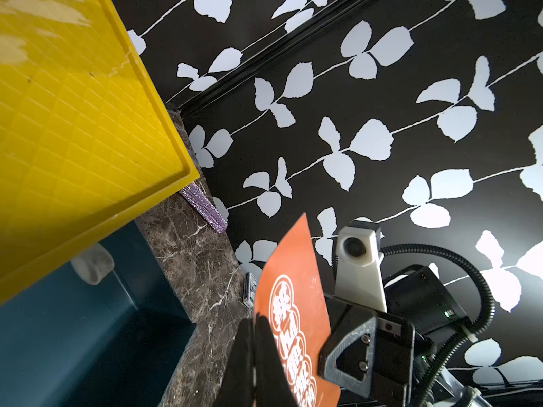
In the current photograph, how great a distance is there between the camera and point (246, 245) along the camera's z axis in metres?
0.763

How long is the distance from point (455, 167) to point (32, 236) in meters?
0.770

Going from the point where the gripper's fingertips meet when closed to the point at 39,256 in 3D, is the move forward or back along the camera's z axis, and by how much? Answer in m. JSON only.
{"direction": "back", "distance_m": 0.023}

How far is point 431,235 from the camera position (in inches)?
25.55

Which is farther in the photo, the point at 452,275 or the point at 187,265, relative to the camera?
the point at 452,275

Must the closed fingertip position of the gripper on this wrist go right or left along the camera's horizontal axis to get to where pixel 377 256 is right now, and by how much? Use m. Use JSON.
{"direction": "right", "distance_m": 0.108}

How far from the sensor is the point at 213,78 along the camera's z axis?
2.124ft

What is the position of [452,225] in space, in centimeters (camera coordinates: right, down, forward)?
(46.0, 5.1, 63.5)

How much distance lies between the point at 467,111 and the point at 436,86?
8.9 centimetres

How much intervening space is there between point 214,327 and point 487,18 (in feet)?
2.918

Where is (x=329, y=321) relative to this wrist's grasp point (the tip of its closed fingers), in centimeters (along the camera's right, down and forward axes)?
(5.1, 3.5, 8.3)

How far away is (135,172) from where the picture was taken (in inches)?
5.13

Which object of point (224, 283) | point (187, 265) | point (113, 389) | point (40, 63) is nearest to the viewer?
point (40, 63)

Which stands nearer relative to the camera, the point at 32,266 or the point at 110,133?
the point at 32,266

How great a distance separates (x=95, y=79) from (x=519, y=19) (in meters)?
0.834

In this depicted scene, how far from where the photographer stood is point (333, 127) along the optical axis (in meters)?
0.656

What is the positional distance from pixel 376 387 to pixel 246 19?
62.0cm

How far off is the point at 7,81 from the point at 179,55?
50.9cm

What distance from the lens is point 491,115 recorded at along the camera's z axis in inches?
23.01

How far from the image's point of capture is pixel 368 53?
612 mm

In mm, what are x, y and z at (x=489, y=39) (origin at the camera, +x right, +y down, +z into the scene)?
(494, -351, 563)

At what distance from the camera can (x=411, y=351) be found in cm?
20.9

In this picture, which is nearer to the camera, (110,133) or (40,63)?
(40,63)

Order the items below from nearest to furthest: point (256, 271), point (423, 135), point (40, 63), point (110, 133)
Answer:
point (40, 63)
point (110, 133)
point (423, 135)
point (256, 271)

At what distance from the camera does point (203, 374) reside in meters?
0.413

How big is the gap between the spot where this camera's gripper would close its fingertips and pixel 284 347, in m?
0.045

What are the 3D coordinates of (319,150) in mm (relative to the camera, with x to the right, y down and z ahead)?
(135, -145, 672)
